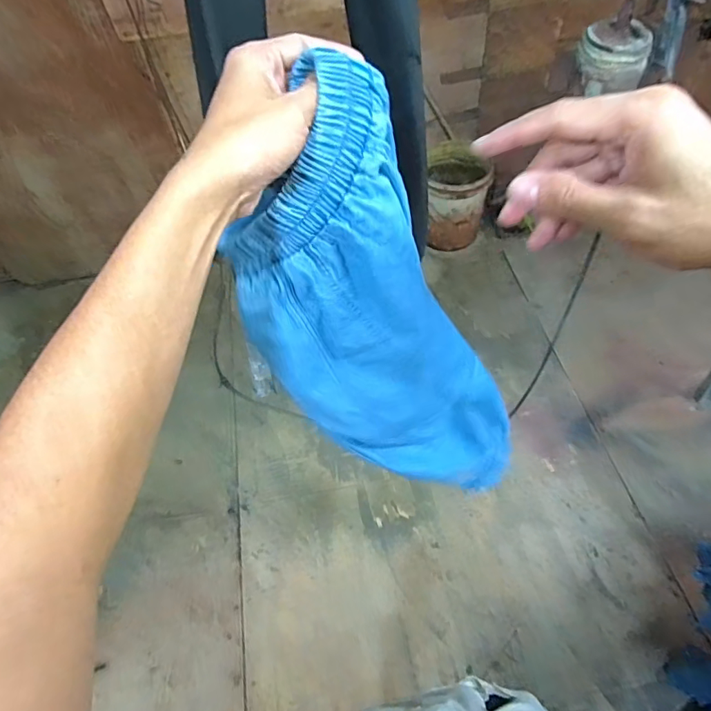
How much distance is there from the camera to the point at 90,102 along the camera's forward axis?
171.7 centimetres

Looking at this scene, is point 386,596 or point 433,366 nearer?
point 433,366

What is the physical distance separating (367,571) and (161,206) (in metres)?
1.415

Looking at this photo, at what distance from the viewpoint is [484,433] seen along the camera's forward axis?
0.651 m

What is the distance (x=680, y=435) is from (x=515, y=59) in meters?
1.532

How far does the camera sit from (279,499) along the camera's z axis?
1.635 m

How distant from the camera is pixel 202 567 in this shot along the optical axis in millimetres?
1489

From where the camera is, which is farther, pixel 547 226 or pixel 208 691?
pixel 208 691

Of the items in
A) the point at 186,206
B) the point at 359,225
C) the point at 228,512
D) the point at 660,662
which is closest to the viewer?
the point at 186,206

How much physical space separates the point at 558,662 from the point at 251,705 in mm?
816

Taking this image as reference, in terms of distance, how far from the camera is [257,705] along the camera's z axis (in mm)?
1281

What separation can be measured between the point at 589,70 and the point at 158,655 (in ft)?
5.450

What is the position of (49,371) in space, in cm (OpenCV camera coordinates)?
(-15.4, 0.8, 24.7)

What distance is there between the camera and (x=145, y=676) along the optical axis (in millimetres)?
1311

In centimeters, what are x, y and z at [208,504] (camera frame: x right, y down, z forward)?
(-48.1, 49.1, 160.8)

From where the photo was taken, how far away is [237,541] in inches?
60.65

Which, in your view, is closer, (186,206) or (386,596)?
(186,206)

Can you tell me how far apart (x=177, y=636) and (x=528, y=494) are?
1.124m

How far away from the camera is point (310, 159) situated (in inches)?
13.02

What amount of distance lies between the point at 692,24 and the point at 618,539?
2.082 m

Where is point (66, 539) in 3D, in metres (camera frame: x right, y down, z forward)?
(-0.140, 0.089, 0.238)

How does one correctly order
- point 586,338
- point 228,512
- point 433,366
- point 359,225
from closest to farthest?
point 359,225, point 433,366, point 228,512, point 586,338

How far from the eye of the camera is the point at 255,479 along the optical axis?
5.488 ft
